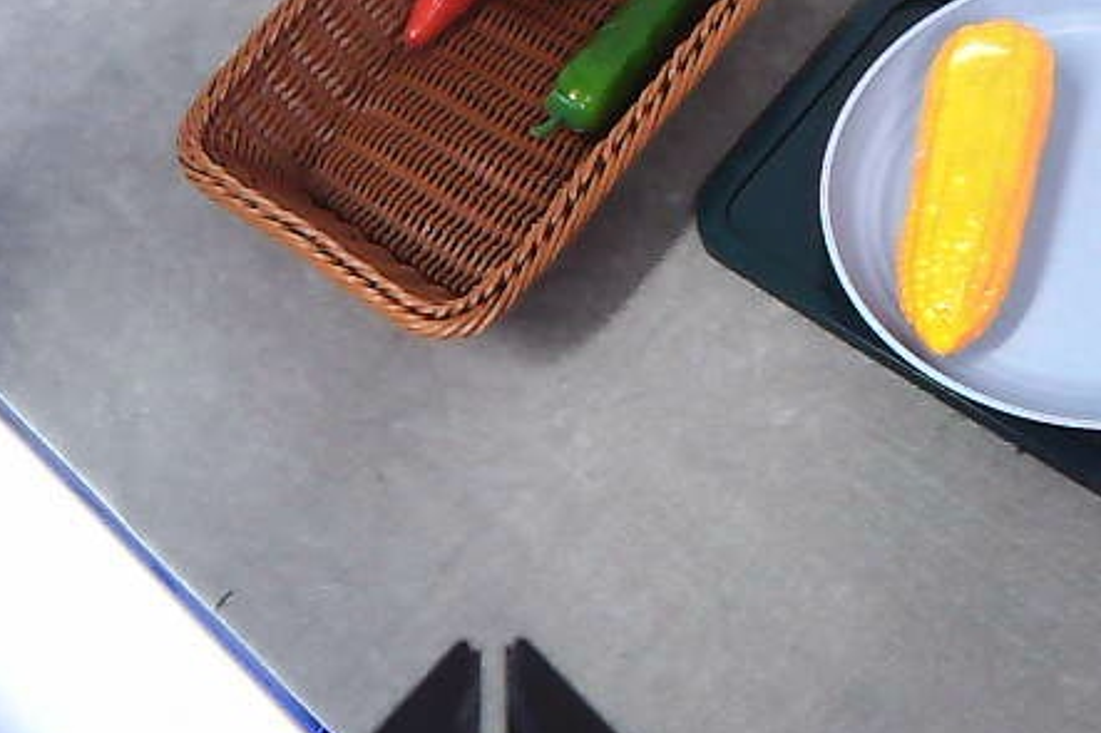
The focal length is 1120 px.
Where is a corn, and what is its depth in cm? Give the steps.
Location: (990, 85)
Opposite edges: (945, 354), (1001, 21)
Span in the image = √((1001 − 945)² + (354 − 21)²) = 338 px
Physical span ≈ 13.2 cm
Distance = focal length × physical span / span in the image = 1120 × 13.2 / 338 = 43.7 cm
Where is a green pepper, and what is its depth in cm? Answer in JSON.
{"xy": [602, 78], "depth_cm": 47.8}
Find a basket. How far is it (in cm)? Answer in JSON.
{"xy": [386, 160], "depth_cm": 53.9}
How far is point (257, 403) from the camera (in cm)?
51.8
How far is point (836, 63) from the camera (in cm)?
49.6
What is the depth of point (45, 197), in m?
0.60
